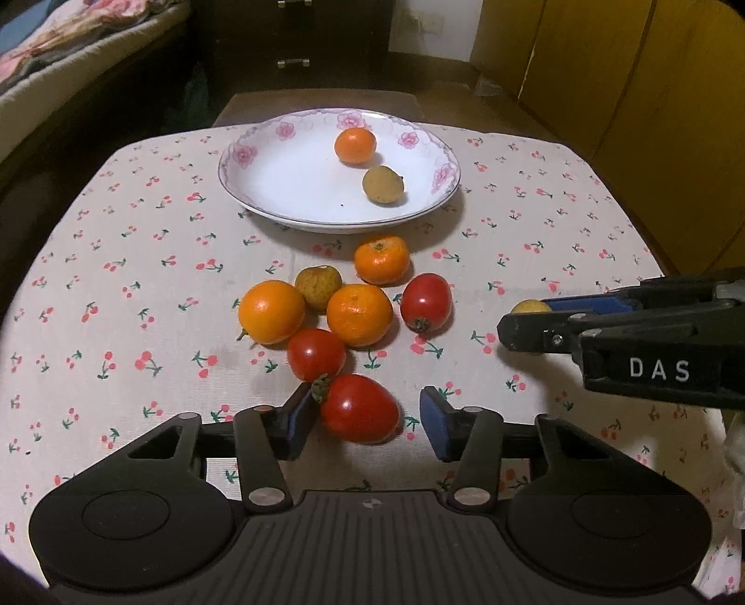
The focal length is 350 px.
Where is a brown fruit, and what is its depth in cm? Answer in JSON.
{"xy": [382, 184], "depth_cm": 23.7}
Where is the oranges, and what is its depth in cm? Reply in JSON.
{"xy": [358, 314], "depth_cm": 17.2}
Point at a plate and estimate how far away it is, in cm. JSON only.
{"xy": [261, 185], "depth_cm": 25.0}
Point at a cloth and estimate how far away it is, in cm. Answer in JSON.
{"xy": [117, 260], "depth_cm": 20.4}
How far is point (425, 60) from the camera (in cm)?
115.3
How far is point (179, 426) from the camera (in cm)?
8.5
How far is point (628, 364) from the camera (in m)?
0.084
